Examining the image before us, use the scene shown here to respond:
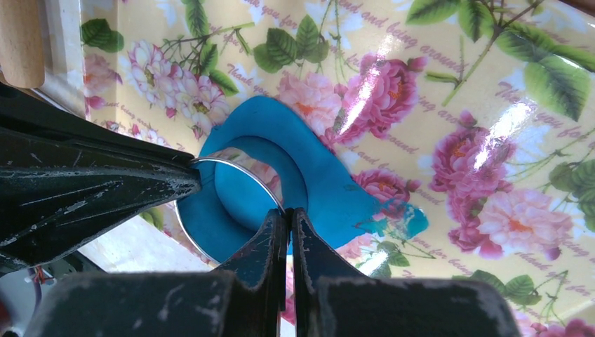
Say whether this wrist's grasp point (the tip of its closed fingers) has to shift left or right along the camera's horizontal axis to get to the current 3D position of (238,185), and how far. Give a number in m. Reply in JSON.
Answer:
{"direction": "left", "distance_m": 0.029}

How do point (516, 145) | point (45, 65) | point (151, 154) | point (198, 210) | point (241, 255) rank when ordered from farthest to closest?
1. point (45, 65)
2. point (198, 210)
3. point (151, 154)
4. point (516, 145)
5. point (241, 255)

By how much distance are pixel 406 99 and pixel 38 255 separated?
0.553 feet

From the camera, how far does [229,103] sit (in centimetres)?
15.9

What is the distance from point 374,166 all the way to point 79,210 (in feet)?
0.433

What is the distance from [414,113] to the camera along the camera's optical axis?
123mm

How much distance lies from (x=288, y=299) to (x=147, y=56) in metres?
0.176

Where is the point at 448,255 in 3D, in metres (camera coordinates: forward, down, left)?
(0.145, 0.041, -0.073)

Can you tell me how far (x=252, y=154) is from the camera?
145mm

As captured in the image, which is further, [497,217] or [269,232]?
[497,217]

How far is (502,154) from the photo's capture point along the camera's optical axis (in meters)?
0.116

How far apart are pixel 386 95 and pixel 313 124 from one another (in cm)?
3.6

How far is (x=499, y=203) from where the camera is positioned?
0.409 ft

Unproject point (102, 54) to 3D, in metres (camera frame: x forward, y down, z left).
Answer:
(0.174, -0.067, 0.114)

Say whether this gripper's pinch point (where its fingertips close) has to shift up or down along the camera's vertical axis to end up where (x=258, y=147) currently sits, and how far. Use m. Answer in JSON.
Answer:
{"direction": "up", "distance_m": 0.032}

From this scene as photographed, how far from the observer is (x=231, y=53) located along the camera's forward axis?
0.477 feet

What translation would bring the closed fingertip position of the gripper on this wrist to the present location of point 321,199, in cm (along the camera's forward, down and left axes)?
(1.0, -0.6, -1.6)

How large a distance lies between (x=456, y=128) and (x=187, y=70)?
134mm

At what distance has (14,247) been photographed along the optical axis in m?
0.118

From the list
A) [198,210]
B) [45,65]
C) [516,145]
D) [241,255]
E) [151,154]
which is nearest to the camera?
[241,255]

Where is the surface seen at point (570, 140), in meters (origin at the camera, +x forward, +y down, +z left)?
(0.105, -0.011, -0.095)

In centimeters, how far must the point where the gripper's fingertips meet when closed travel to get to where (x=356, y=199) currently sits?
3.4

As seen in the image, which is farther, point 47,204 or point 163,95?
point 163,95

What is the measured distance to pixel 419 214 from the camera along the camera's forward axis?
14.2 cm

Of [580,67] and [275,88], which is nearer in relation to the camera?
[580,67]

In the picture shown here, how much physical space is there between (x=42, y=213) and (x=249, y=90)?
102mm

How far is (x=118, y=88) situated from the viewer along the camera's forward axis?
191 mm
